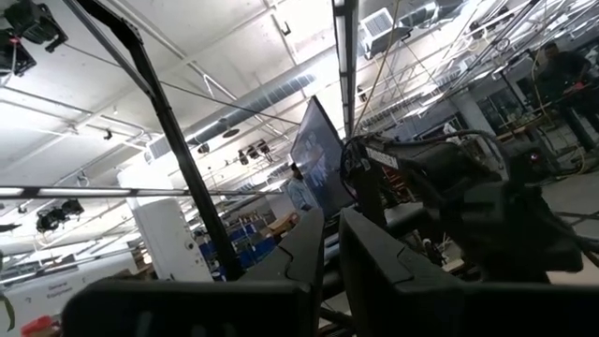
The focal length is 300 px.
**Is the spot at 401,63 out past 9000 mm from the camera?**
No

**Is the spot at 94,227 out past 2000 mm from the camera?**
Yes

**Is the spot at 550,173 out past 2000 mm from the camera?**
Yes

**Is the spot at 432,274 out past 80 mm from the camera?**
No

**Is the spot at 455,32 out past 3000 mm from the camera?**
Yes

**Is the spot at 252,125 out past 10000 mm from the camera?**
No

